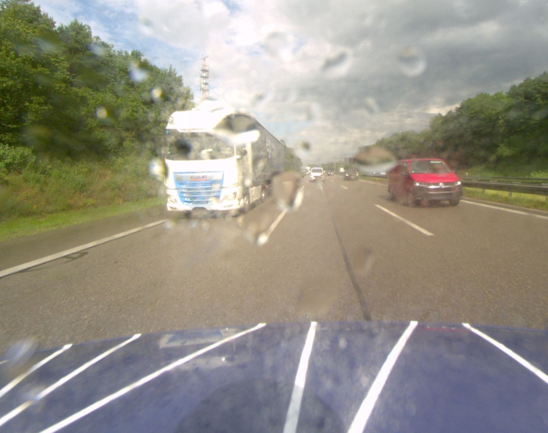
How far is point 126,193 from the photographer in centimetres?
1931

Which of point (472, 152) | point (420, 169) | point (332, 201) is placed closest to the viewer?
point (420, 169)

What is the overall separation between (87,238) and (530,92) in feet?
217

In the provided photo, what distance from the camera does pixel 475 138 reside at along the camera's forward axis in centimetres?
5525

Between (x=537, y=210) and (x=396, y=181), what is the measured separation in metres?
5.22

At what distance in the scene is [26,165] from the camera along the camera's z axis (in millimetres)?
15385

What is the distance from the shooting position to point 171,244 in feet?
25.3

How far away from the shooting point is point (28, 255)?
7593 mm

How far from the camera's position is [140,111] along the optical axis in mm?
26800

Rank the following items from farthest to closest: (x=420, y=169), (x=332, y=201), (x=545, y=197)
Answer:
(x=332, y=201) → (x=420, y=169) → (x=545, y=197)

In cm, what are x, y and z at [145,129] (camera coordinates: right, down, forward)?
(-1110, -791, 2730)

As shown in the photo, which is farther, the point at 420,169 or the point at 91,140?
the point at 91,140

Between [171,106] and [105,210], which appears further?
[171,106]

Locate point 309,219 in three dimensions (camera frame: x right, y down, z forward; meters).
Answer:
(1.25, 0.06, 9.76)

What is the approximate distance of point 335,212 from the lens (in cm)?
1102

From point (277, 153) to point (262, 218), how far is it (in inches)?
434

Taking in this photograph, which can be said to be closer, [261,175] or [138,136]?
[261,175]

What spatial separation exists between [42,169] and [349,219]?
15941 mm

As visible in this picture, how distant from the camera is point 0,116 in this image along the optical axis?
18354 millimetres

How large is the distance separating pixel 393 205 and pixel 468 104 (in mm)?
64861

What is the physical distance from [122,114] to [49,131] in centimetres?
576

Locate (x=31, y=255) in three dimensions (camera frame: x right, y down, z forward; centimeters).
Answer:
(-525, 76, 757)

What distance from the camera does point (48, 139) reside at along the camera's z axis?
20303mm
